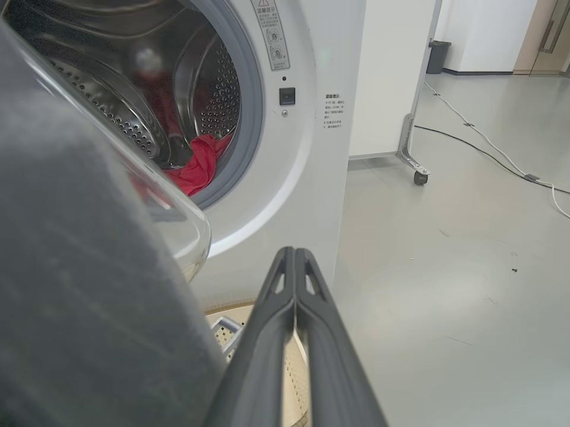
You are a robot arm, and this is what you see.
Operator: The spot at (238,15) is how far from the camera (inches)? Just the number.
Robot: 13.0
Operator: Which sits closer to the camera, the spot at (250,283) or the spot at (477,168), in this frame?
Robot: spot at (250,283)
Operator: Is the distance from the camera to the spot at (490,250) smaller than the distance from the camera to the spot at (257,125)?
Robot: No.
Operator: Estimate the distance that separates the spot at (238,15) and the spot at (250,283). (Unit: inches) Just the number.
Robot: 16.2
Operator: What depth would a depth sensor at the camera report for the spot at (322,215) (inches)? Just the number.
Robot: 19.7
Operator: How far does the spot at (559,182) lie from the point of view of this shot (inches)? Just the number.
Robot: 45.7
